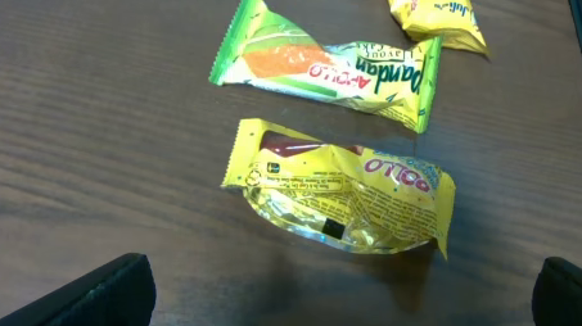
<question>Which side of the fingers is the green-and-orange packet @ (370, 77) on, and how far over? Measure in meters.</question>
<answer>0.016 meters to the right</answer>
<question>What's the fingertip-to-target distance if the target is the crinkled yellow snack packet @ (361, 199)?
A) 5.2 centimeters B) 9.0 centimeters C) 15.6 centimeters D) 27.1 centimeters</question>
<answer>B</answer>
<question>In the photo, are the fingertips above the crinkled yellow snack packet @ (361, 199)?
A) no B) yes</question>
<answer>A</answer>
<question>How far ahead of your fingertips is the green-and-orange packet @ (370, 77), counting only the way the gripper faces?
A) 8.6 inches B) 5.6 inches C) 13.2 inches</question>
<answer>B</answer>
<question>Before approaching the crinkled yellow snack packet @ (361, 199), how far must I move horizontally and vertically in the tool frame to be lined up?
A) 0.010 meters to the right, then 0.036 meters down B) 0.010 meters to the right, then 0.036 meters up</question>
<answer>A</answer>
